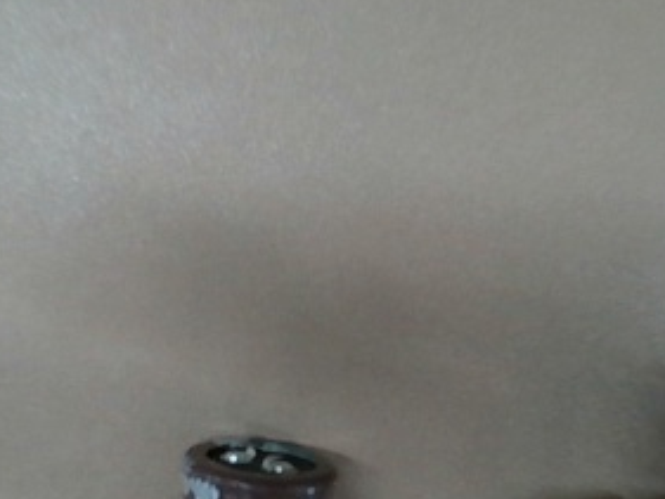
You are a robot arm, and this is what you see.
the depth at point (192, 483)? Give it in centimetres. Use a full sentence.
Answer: From where the picture was taken, point (192, 483) is about 16.4 centimetres away.
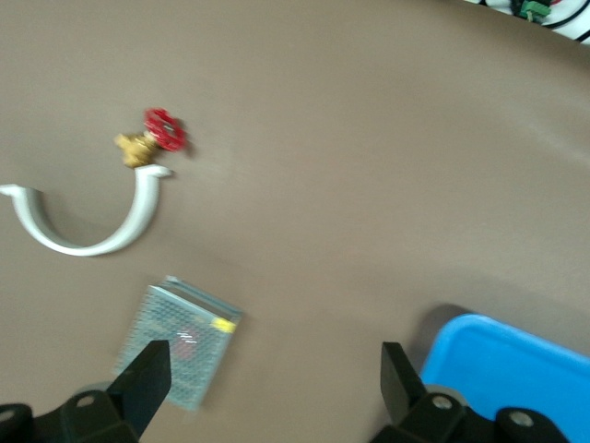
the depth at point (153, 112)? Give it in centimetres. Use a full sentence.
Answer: From where the picture was taken, point (153, 112) is about 38.7 centimetres away.
